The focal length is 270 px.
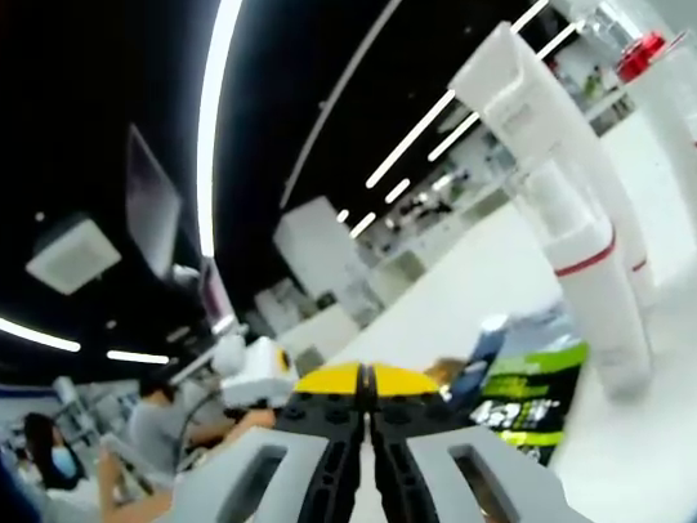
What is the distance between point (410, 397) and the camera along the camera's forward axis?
0.264 feet

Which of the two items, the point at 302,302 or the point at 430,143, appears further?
the point at 302,302

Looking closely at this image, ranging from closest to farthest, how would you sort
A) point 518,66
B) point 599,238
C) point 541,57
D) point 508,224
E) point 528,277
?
point 599,238 < point 518,66 < point 528,277 < point 508,224 < point 541,57

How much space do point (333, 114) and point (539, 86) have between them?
3.56 meters

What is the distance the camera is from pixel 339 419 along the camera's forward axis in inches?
2.82

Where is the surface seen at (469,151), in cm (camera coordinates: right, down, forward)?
(202.7, -184.7, 401.9)

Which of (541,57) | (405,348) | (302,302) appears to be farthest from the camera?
(302,302)

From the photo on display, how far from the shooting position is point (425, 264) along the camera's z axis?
2.94 m

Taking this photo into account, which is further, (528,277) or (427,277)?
(427,277)

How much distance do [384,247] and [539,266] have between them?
474.7 centimetres

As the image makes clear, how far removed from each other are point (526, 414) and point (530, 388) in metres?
0.02

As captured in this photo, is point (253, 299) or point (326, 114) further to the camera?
point (253, 299)

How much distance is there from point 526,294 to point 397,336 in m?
0.25

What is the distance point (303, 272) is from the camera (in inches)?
184.74

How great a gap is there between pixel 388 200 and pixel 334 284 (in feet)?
6.00

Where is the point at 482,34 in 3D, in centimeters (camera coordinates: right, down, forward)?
(189.7, -329.9, 257.8)

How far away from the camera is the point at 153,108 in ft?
5.01

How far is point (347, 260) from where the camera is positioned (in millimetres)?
4655

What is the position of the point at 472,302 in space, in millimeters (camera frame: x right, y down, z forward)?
(167, 57, 343)

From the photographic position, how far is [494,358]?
0.19 meters

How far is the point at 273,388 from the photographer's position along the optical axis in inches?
8.95

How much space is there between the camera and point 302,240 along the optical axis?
472.6 cm

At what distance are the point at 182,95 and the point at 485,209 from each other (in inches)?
115.58
